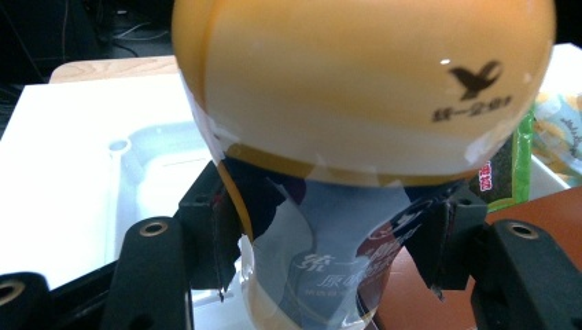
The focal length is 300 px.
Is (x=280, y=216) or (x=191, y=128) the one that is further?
(x=191, y=128)

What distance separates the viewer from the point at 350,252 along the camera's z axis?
7.1 centimetres

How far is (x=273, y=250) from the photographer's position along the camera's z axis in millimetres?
76

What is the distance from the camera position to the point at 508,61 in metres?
0.047

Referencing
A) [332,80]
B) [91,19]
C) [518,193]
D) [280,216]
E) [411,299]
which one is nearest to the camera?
[332,80]

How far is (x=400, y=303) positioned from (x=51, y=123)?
0.320 meters

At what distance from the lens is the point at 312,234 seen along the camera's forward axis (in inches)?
2.69

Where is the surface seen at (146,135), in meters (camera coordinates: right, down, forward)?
(-0.113, -0.023, 0.232)

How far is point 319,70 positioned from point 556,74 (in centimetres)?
56.4

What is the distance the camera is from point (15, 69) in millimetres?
1045

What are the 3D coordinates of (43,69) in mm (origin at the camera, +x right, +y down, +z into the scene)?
(-949, -367, 1132)

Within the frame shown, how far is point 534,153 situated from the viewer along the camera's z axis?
26.9cm

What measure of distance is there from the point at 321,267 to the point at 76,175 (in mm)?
243

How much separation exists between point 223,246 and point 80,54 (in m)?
1.489

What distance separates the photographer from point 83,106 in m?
0.292

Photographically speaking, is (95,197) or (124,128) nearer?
(95,197)

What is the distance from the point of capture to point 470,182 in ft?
0.677

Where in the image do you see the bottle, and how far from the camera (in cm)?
(357,90), 4.7 cm
